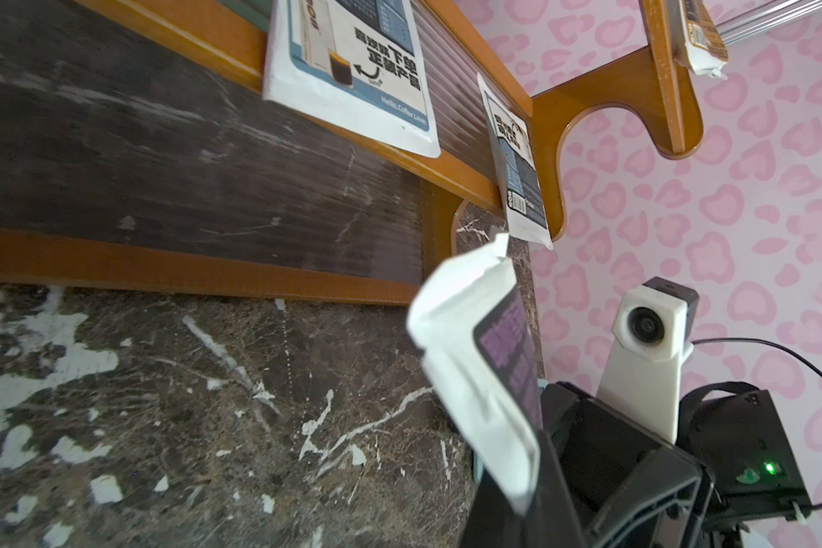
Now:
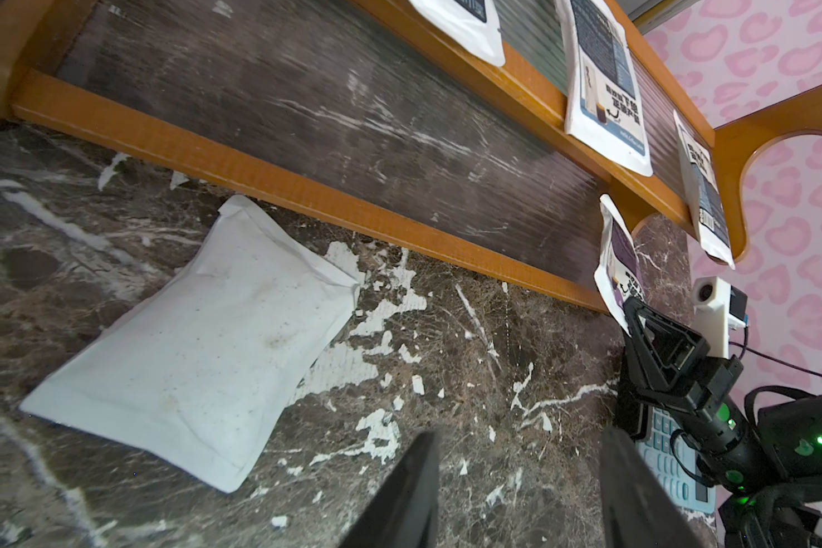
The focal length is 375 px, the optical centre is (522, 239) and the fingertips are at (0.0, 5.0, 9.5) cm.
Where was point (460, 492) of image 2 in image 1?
out of view
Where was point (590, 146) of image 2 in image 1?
[319, 117]
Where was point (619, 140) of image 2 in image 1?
[380, 110]
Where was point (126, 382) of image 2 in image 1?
out of view
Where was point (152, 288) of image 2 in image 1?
out of view
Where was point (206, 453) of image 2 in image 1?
out of view
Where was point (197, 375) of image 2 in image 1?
out of view
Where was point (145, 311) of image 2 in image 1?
out of view
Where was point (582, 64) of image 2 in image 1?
out of view
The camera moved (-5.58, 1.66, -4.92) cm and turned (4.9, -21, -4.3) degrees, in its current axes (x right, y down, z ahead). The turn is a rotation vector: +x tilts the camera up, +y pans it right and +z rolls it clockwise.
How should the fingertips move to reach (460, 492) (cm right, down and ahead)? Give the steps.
In image 1: out of view, so can't triangulate
Depth ≈ 29.1 cm
Right of the camera ≈ -4.8 cm
Down from the camera ≈ 18.4 cm
Offset = (right, down, depth) - fingertips = (-4.8, 18.4, 29.1) - (0.0, 5.0, 9.5) = (-4.8, 13.4, 19.6) cm
Between the fingers? no
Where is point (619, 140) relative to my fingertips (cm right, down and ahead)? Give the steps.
In image 1: (380, 110)
Lens distortion: small
Corrected for the turn = (380, 110) rotated by (-4.9, 21, 4.3) degrees = (533, 147)
Shift in x = 533 - 619 = -86 px
Pixels from centre = 533 - 522 = 11 px
Depth = (focal length × move right - pixels from centre × move ahead) / shift = (375 × (-5.58) - 11 × (-4.92)) / (-86) = (-2092.5 - (-54.12)) / (-86) = -2038.38 / (-86) = 23.7 cm
Right of the camera ≈ 6.1 cm
Down from the camera ≈ -5.9 cm
Offset = (right, down, depth) - fingertips = (6.1, -5.9, 23.7) - (0.0, 5.0, 9.5) = (6.1, -10.9, 14.2) cm
Between the fingers? no
